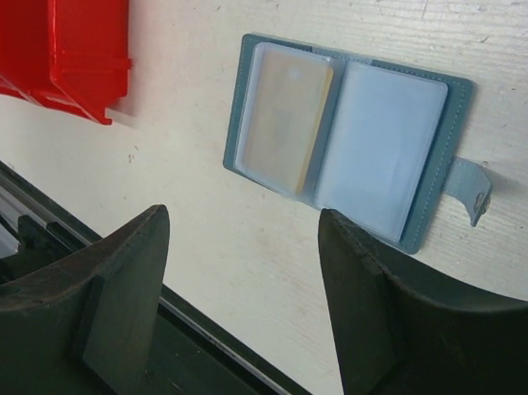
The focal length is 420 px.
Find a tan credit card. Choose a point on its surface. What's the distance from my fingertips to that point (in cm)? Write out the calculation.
Where the fingertips would meet: at (241, 215), depth ≈ 14.9 cm
Tan credit card: at (282, 122), depth ≈ 28.3 cm
Ahead = object depth − fingertip depth = 28.3 − 14.9 = 13.4 cm
Right of the fingertips ≈ 2.5 cm
Down from the fingertips ≈ -4.7 cm
Total distance = √(ahead² + right² + down²) = √(13.4² + 2.5² + (-4.7)²) = 14.4 cm
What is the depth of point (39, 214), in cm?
55.7
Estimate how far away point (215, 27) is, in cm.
32.3
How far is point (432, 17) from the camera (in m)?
0.227
